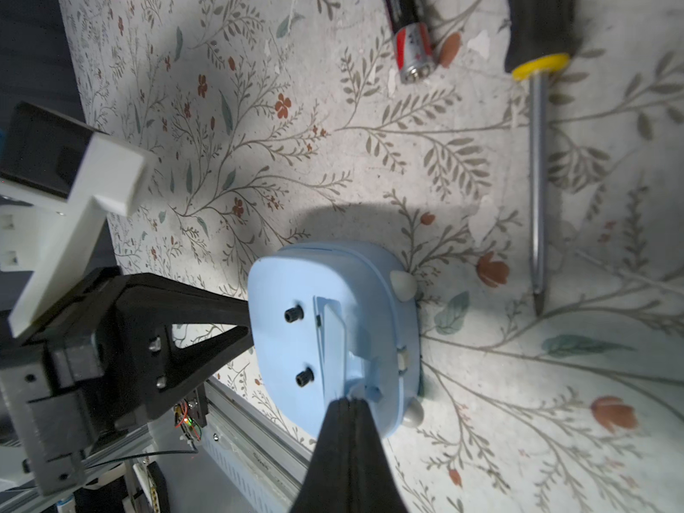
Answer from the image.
Query: The surface at <579, 268> closer than the surface at <367, 84>? (Y/N)
Result: Y
Query: The surface at <369, 425> closer than the surface at <352, 140>? (Y/N)
Result: Y
Query: The surface at <345, 213> closer than the surface at <88, 91>? (Y/N)
Result: Y
